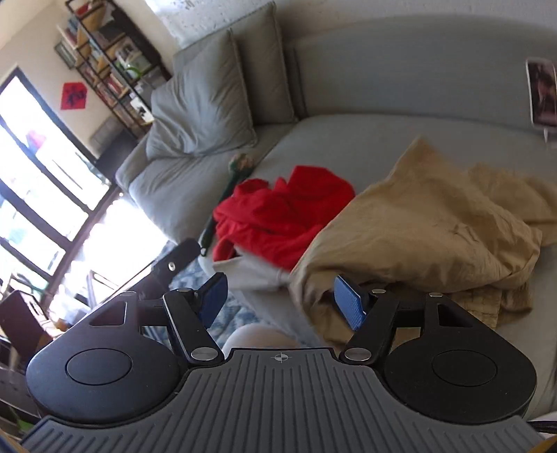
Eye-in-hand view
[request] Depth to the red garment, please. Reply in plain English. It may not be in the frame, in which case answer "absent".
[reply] The red garment appears at a camera distance of 0.46 meters.
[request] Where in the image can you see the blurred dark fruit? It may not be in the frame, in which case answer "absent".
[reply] absent
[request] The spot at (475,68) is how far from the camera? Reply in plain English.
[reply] Along the camera's viewing axis, the spot at (475,68) is 0.42 meters out.
